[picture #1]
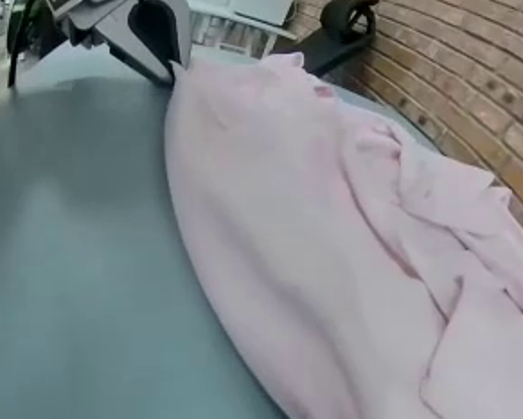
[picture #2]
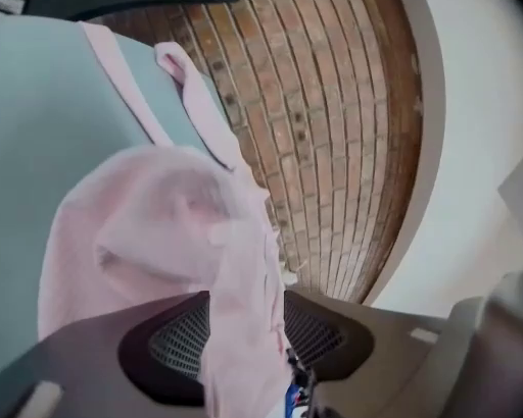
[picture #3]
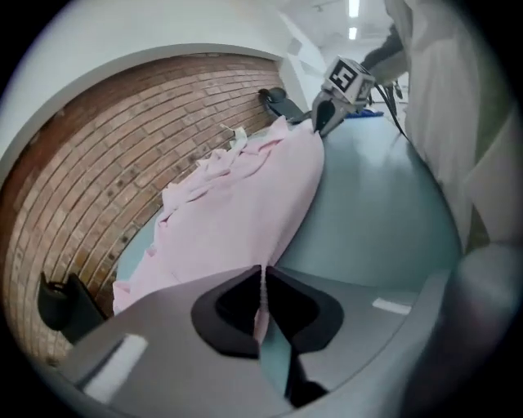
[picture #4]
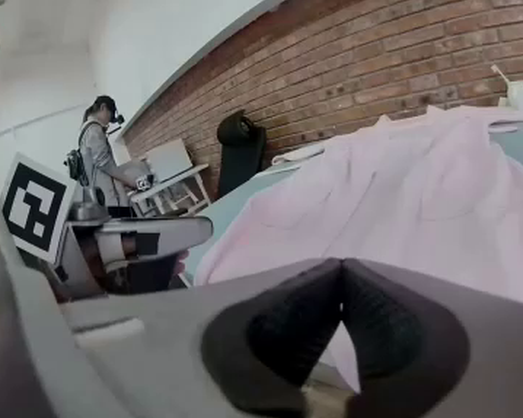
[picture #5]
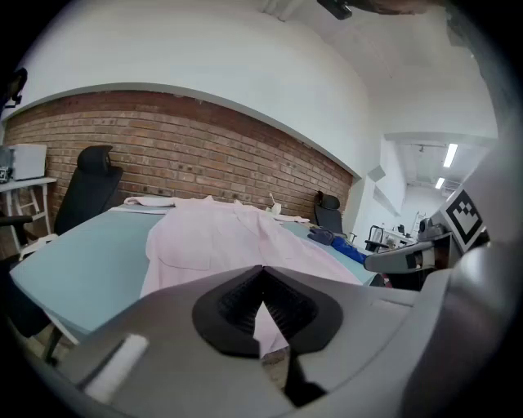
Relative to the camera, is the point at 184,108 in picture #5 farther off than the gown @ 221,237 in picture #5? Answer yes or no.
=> Yes.
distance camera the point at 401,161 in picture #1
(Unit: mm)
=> 330 millimeters.
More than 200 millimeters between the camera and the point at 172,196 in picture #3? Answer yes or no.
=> Yes.
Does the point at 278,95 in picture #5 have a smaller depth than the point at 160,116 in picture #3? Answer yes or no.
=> No.
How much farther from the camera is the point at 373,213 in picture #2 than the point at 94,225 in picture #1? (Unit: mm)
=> 483 millimeters.
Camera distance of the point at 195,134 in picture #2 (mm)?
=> 208 millimeters.
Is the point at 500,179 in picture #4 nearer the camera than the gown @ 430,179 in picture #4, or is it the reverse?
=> The point at 500,179 in picture #4.
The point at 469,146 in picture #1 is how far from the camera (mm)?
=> 554 millimeters.
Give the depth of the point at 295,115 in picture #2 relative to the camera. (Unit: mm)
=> 428 millimeters.
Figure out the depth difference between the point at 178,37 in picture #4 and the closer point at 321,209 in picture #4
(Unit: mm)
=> 763 millimeters.
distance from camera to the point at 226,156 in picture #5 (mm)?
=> 796 millimeters.
